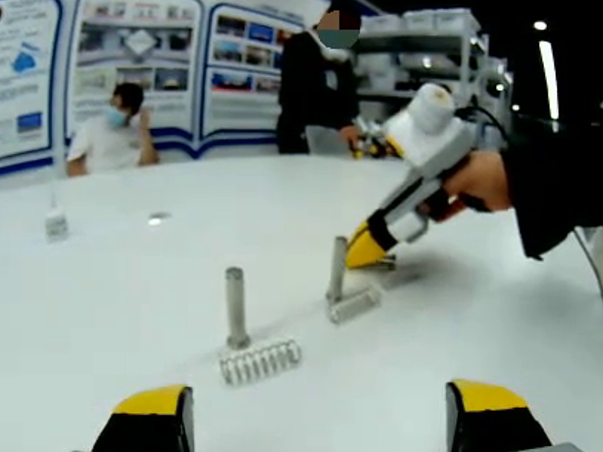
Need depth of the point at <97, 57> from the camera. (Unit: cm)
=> 148.9cm from the camera.
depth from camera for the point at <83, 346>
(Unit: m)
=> It's 0.180m away.
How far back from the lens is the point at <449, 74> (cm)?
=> Close to 321.7cm.
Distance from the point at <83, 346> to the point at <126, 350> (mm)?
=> They're about 38mm apart.
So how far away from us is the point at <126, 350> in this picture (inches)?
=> Estimated at 7.3in.
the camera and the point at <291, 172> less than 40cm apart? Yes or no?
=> no
